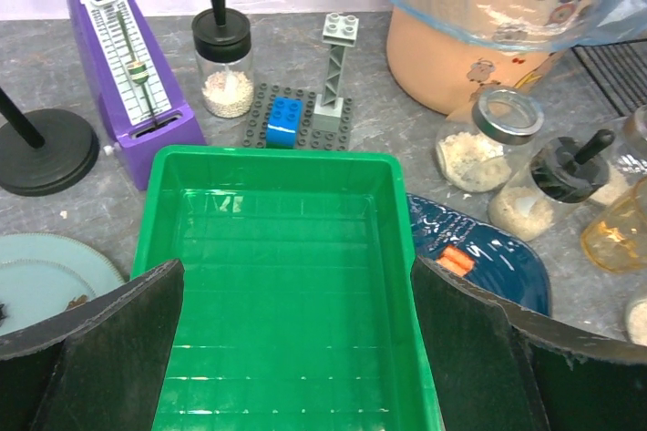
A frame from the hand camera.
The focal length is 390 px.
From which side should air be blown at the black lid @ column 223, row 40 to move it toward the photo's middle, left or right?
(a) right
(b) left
(b)
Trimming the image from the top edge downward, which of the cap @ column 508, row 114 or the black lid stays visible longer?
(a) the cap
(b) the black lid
(a)
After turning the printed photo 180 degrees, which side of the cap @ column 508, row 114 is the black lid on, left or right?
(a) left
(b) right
(b)
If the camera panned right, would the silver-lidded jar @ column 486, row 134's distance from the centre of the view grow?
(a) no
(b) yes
(a)
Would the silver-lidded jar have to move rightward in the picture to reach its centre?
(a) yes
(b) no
(b)
